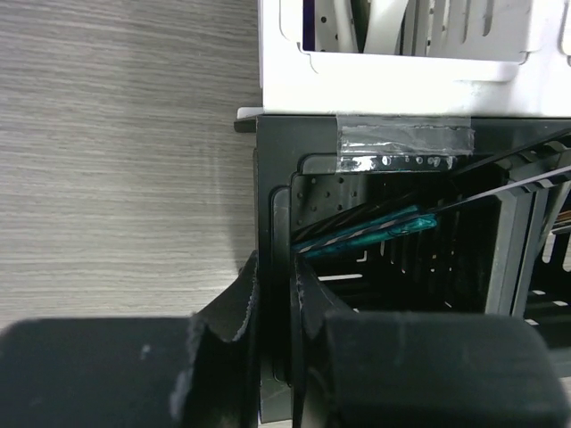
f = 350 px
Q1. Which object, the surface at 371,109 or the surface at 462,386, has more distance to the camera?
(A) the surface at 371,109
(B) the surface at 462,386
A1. (A)

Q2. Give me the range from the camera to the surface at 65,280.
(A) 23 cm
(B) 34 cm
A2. (A)

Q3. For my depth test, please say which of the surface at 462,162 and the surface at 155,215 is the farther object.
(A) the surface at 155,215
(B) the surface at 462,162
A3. (A)

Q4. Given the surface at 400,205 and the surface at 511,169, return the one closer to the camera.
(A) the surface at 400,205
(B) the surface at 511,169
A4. (B)

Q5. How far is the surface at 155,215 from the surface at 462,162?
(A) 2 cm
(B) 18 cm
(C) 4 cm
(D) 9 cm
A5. (B)

